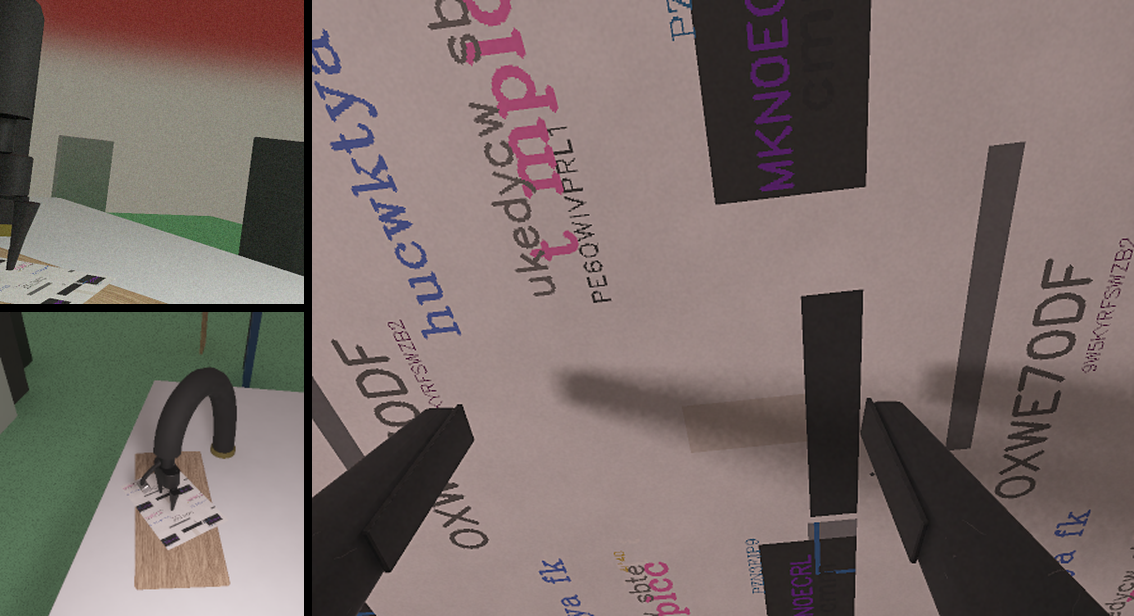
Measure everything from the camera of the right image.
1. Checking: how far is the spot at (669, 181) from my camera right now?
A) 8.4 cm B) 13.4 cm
A)
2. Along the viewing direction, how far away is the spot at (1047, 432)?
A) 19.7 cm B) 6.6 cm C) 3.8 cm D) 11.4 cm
D)
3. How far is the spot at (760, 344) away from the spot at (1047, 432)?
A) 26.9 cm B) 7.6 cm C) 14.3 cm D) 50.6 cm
B)
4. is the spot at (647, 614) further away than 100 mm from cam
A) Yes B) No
A)
